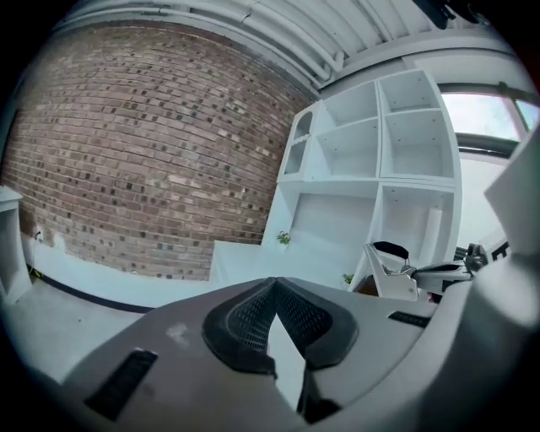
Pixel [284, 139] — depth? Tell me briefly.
Approximately 105.5 cm.
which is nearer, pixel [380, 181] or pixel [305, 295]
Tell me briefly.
I'd say pixel [305, 295].
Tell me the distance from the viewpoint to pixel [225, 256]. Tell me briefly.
That's 62.7 cm.
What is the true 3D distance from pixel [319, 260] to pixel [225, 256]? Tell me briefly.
Best guess: 63.8 cm.
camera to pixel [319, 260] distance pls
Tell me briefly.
86.5 cm, roughly.
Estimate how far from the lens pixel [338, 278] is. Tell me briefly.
66.4 cm from the camera.
